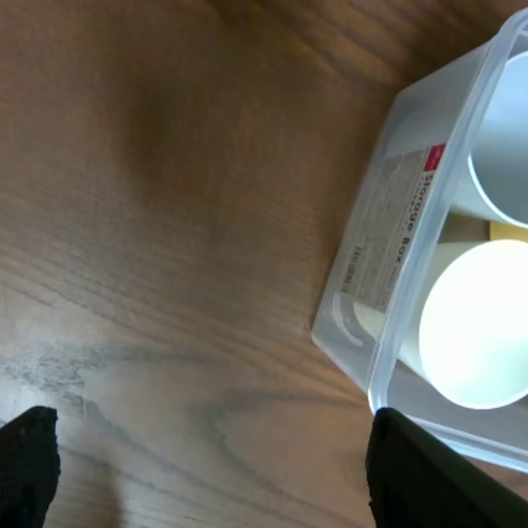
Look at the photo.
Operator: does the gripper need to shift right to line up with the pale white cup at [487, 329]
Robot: yes
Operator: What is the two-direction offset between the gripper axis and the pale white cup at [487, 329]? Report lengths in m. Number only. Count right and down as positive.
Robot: 0.129, 0.048
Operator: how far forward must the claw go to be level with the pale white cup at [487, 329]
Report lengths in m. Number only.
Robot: 0.111
